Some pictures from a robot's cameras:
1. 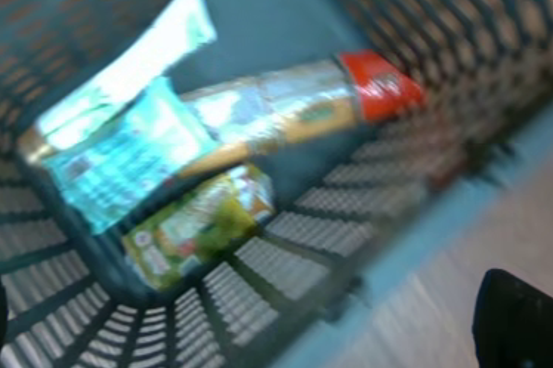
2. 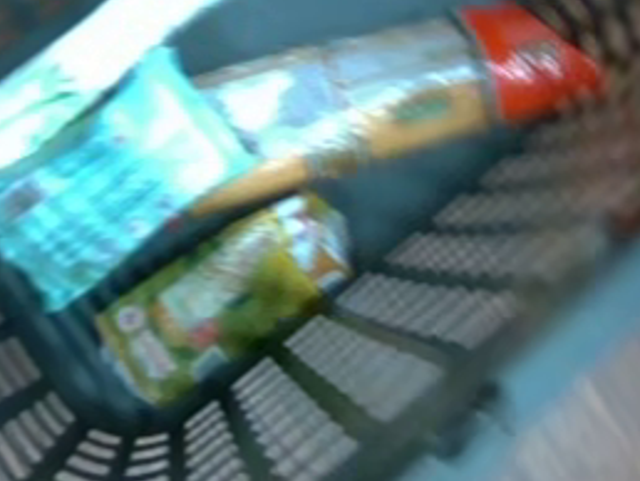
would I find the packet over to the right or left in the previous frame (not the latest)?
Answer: left
